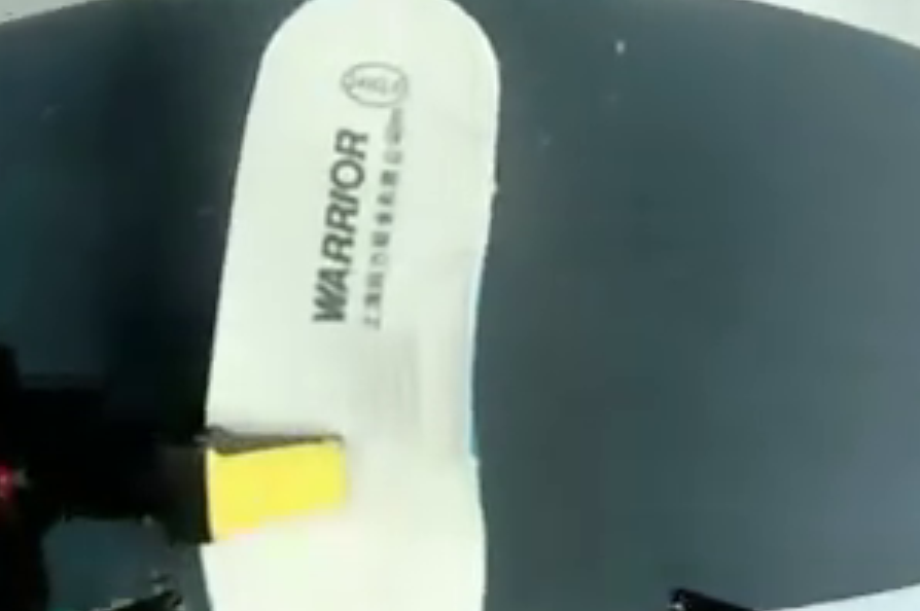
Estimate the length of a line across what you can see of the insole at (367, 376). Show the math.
Physical size ≈ 6.9 cm
Edge pixels: (212, 372), (468, 380)
Size in the image = sqrt((468 - 212)^2 + (380 - 372)^2) = 256 px
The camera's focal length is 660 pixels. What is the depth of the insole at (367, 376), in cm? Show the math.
Distance from the camera = focal length * physical size / size in the image = 660 * 6.9 / 256 = 17.8 cm
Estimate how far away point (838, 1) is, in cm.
87.8
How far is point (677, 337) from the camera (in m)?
0.325
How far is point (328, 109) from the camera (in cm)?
15.8
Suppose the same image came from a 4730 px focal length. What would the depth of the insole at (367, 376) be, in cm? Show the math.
Distance from the camera = focal length * physical size / size in the image = 4730 * 6.9 / 256 = 127.5 cm
